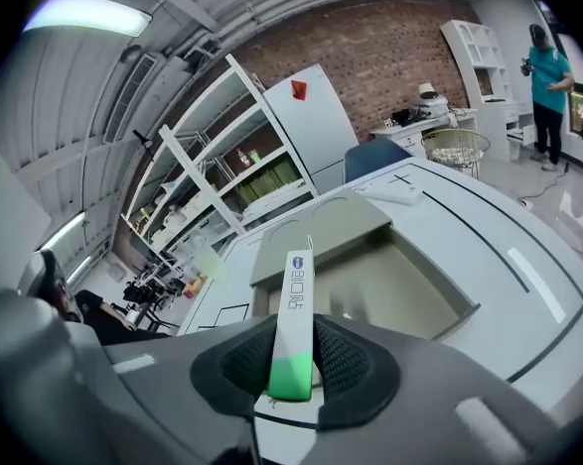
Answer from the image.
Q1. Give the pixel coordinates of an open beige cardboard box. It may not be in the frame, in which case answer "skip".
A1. <406, 281>

